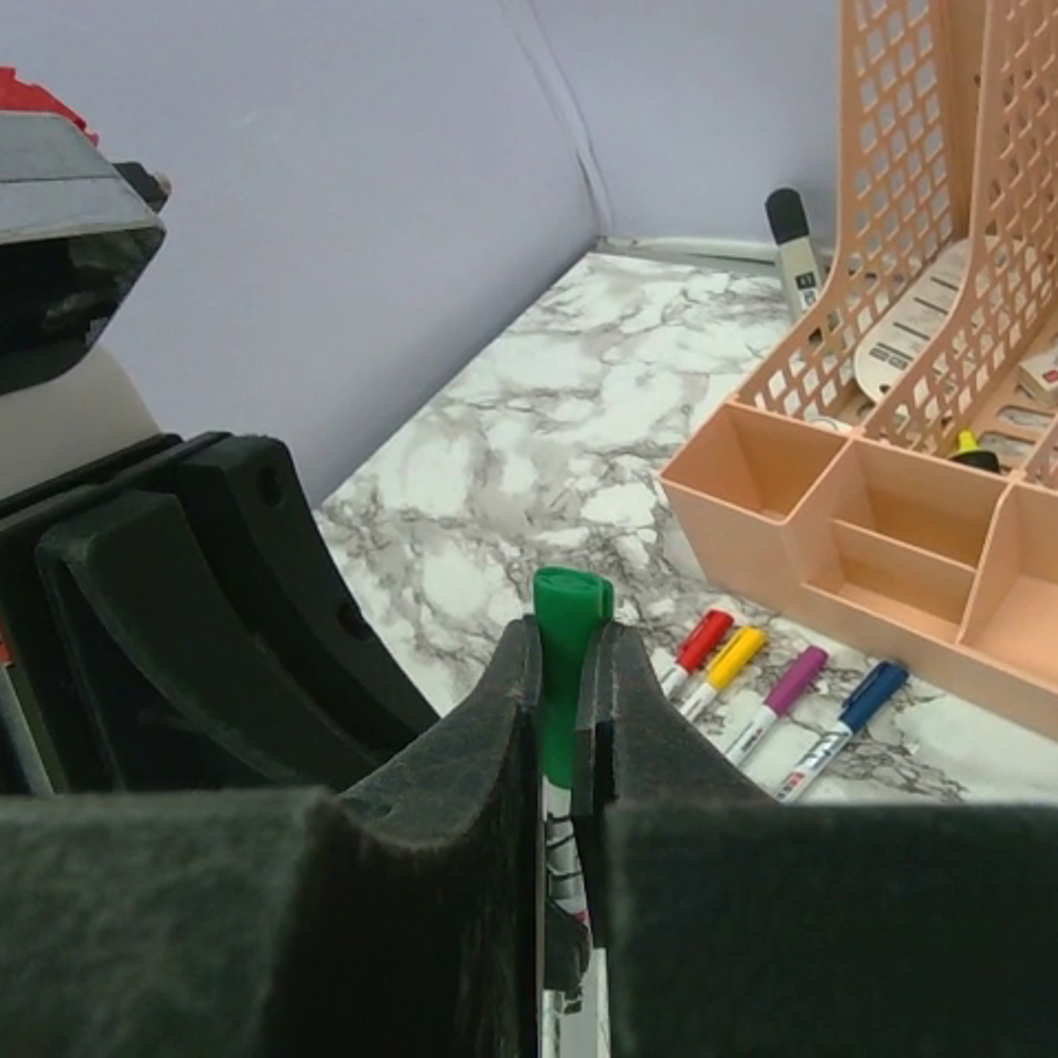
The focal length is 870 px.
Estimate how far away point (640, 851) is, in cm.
3.4
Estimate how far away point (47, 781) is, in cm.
14.6
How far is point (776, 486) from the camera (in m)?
0.50
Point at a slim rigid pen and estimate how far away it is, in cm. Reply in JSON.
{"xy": [746, 644], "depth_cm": 46.3}
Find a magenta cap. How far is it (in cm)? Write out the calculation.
Location: (810, 666)
Endpoints: (772, 709), (822, 650)
Size in pixels = √((822 − 772)² + (709 − 650)²) = 77 px
True size ≈ 4.0 cm
Depth = focal length × true size ÷ size in pixels = 870 × 4.0 ÷ 77 = 45.2 cm
